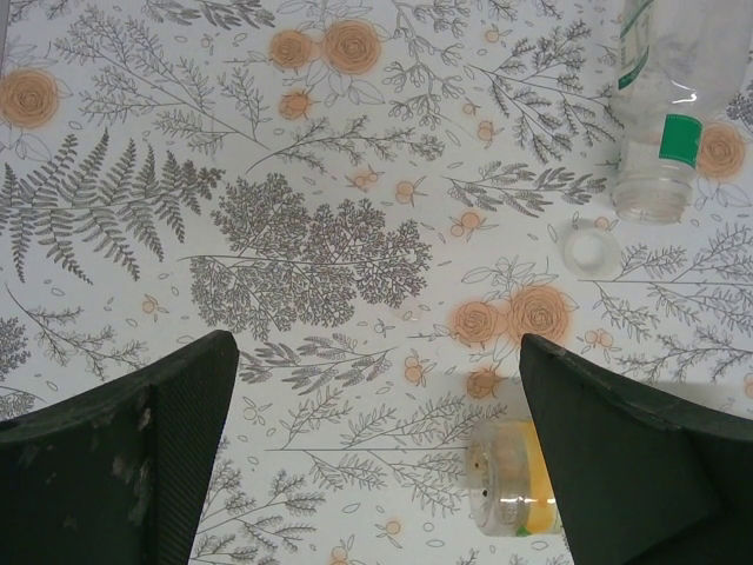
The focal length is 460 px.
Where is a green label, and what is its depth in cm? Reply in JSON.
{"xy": [680, 140], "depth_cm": 26.2}
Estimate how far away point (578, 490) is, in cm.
10.6
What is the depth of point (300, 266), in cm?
30.1
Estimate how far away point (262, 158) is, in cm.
30.5
